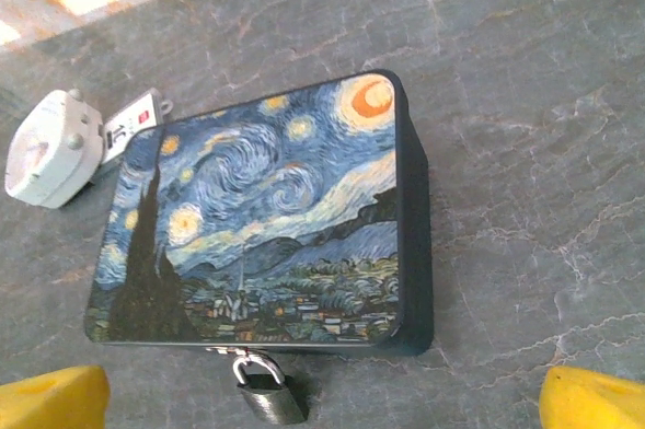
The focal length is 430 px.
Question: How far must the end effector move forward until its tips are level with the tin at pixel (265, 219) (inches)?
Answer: Estimated 4.4 inches.

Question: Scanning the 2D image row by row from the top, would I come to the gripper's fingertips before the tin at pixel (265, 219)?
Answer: No.

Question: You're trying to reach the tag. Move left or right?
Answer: Easy: left.

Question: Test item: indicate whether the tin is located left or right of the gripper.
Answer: My answer: left.

